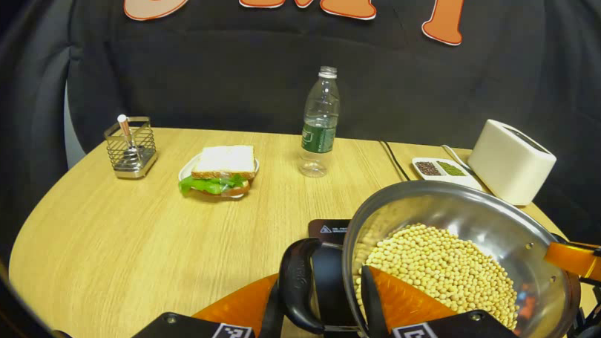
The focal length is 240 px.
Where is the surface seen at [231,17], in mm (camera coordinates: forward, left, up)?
(502, 202, 460)

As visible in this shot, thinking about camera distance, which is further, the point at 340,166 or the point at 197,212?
the point at 340,166

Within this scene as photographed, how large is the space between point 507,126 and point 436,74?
0.272m

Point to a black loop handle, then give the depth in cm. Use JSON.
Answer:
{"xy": [297, 284], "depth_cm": 11.2}

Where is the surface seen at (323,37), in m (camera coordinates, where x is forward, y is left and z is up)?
(0.534, -0.054, 0.391)

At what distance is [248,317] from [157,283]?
0.742 feet

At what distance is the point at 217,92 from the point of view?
2.115 feet

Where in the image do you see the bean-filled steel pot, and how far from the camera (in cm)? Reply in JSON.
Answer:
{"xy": [478, 244], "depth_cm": 23.0}

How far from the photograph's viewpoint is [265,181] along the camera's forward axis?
44.9 cm

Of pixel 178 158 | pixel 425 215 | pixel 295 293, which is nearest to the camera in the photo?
pixel 295 293

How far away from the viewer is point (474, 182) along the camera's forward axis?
413 millimetres

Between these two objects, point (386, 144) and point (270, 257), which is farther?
point (386, 144)

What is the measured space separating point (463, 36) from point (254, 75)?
0.637m

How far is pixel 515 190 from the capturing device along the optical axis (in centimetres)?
34.1

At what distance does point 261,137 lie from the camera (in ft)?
2.050

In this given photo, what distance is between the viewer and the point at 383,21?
1.565 ft

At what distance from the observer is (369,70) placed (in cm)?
57.3

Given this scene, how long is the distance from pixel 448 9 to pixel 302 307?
0.784 m

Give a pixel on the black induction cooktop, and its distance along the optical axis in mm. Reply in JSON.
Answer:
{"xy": [328, 229], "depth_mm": 272}

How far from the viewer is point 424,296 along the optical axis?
9.6cm
